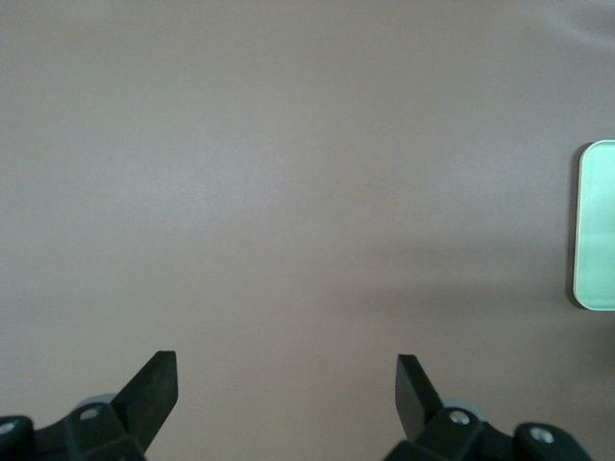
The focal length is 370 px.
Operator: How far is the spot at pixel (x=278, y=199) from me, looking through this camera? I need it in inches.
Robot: about 23.6 inches
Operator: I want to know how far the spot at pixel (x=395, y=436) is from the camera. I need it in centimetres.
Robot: about 61.0 centimetres
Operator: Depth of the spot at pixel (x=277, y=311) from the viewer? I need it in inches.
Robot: about 23.9 inches
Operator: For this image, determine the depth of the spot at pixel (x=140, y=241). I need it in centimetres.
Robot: about 60.8 centimetres
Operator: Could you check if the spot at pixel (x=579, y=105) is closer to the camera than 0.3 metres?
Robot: no
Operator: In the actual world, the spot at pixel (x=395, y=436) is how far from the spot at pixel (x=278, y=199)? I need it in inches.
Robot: about 17.1 inches
